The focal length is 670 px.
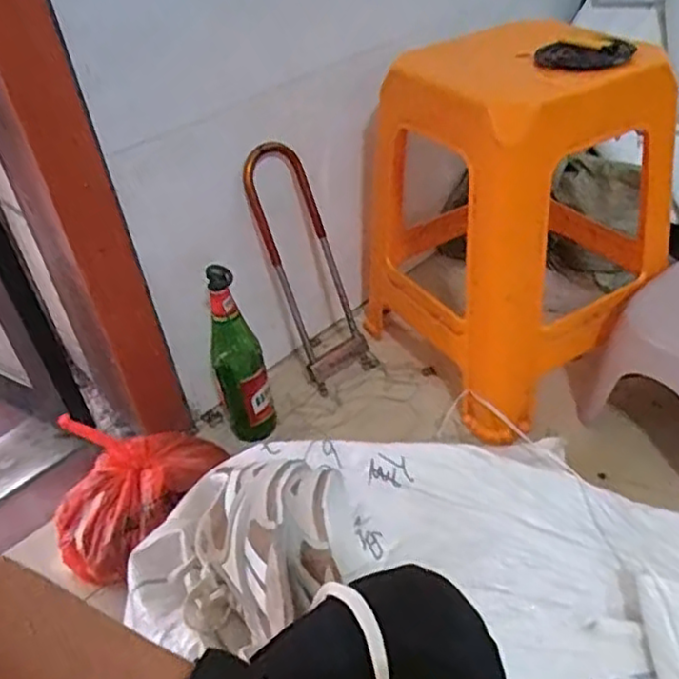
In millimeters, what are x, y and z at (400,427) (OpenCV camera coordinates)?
(91, 131, 1011)

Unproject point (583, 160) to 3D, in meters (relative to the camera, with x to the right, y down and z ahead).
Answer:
(0.448, -0.329, 1.221)

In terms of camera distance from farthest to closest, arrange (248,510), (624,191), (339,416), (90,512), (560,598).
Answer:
(624,191) → (339,416) → (90,512) → (560,598) → (248,510)

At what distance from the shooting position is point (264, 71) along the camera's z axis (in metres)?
1.078

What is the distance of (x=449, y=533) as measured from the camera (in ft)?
2.381

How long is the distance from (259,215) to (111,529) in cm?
48.1

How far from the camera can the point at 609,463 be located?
0.906 metres

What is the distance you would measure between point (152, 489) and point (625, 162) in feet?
3.183

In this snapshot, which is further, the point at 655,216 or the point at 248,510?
the point at 655,216

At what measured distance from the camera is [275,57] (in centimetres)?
110.3

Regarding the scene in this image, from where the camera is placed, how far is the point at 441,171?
111.2 cm

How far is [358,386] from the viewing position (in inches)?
42.45

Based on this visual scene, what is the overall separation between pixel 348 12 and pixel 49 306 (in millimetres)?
821

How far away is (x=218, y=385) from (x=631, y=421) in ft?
1.909

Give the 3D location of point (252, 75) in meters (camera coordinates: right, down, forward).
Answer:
(-0.137, -0.416, 1.048)

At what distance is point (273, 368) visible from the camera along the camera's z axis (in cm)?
111.8

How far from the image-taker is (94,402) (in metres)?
1.060

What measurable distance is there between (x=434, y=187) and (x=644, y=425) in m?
0.498

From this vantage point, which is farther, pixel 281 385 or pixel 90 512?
pixel 281 385

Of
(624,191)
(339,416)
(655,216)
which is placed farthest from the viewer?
(624,191)

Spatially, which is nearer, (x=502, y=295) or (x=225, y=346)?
(x=502, y=295)

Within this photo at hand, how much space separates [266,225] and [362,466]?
41.0 cm

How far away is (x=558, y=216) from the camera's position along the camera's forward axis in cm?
111.4
